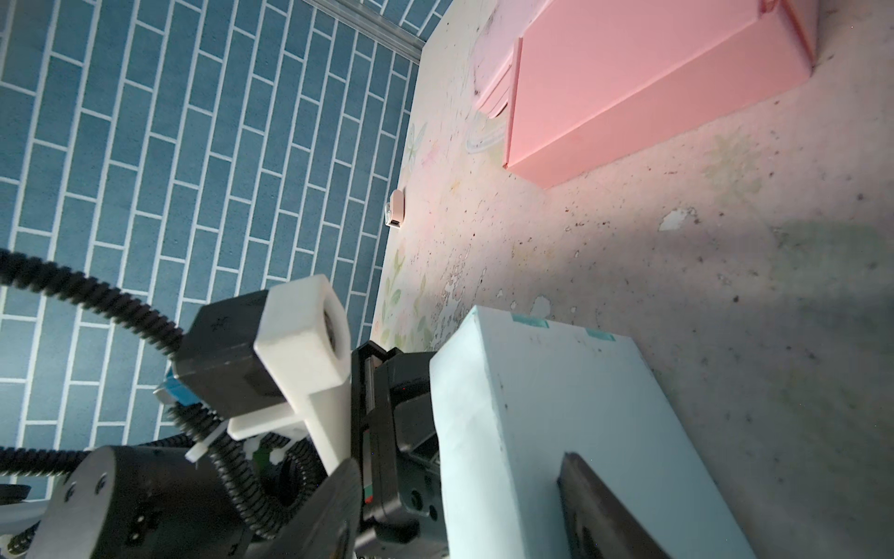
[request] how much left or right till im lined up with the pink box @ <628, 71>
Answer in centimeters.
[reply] right by 8.8 centimeters
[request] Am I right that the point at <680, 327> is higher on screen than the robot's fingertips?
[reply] yes
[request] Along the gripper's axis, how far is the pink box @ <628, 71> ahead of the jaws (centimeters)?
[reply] 12.1 centimeters
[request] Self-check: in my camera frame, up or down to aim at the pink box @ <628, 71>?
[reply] up
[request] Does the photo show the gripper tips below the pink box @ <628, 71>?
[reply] yes
